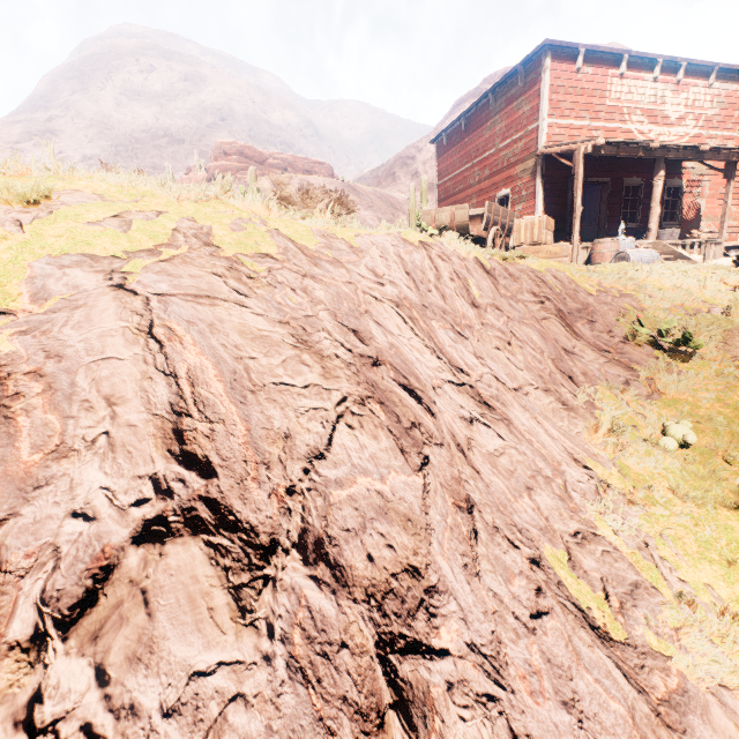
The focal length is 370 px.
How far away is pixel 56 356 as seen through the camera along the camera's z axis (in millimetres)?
1329

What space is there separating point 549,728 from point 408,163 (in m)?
65.1

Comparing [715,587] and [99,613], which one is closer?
[99,613]

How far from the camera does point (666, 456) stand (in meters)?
3.53

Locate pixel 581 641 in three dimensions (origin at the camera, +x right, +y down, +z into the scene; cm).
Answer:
(97, 124, 169)

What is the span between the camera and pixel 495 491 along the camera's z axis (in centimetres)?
227

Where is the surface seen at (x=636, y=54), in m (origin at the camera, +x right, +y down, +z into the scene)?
(8.91, -10.48, 12.31)

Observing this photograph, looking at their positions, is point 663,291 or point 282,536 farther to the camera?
point 663,291

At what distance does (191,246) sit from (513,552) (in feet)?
9.18

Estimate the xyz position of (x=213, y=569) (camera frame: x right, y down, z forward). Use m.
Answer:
(-0.46, 0.59, 1.08)

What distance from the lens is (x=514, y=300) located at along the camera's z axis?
17.7 ft

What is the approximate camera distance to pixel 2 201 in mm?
2469

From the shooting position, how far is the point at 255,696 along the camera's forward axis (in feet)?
3.06

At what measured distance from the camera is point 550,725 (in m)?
1.35

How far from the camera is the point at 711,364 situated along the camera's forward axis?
4891mm

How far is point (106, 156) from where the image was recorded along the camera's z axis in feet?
222

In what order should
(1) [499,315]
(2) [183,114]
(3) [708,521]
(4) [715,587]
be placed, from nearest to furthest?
(4) [715,587] < (3) [708,521] < (1) [499,315] < (2) [183,114]

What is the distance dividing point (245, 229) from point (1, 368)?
260cm

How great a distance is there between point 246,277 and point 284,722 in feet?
7.53

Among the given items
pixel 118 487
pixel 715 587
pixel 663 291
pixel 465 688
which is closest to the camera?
pixel 118 487

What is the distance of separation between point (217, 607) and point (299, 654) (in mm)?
262

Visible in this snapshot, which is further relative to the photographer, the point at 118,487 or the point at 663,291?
the point at 663,291

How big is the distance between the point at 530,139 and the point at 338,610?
51.0 feet
